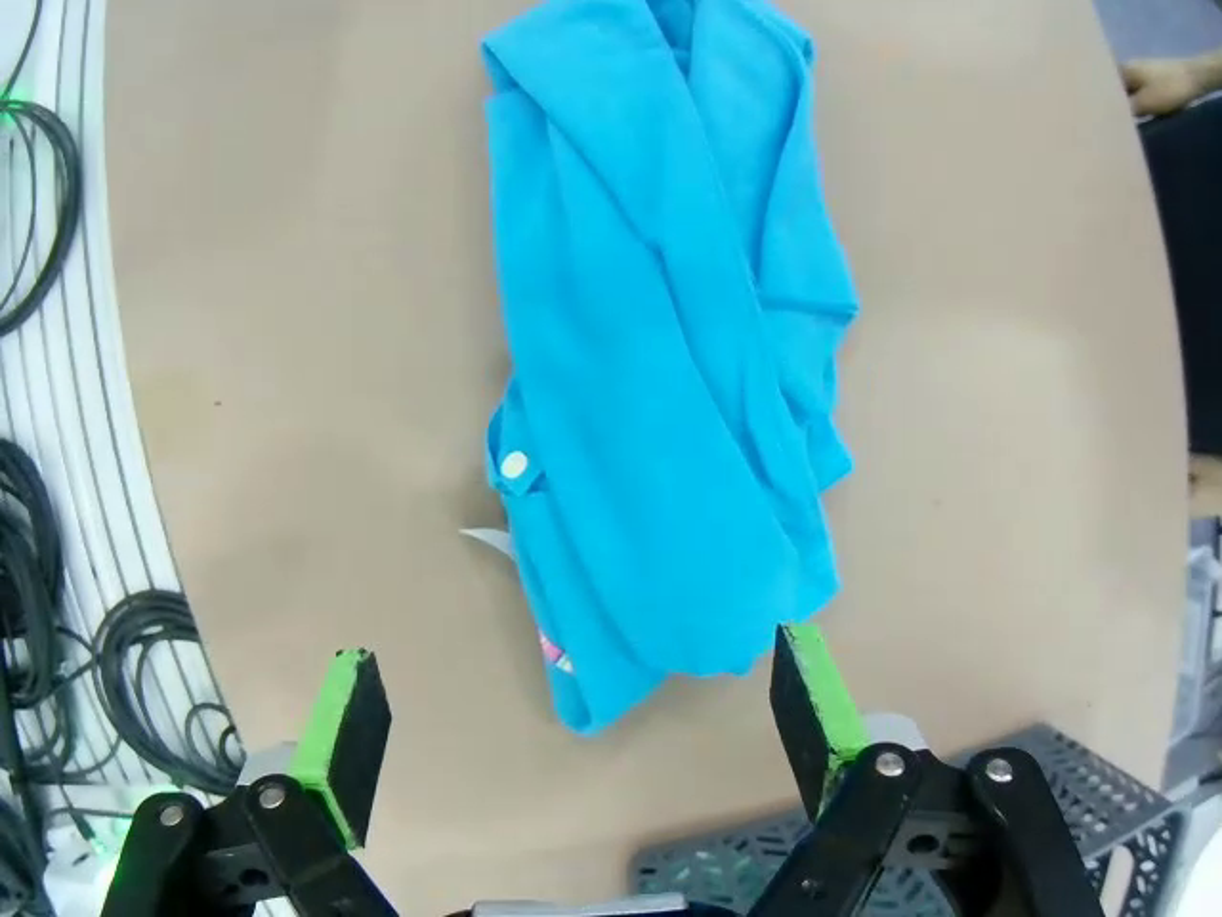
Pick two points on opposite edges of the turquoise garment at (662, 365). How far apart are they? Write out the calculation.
Actual size: about 13.7 cm
Edges: (513, 367), (832, 364)
Apparent size = sqrt((832 - 513)^2 + (367 - 364)^2) = 319 px
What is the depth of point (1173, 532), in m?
0.343
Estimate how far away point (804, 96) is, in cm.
24.9
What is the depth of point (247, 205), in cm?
28.5
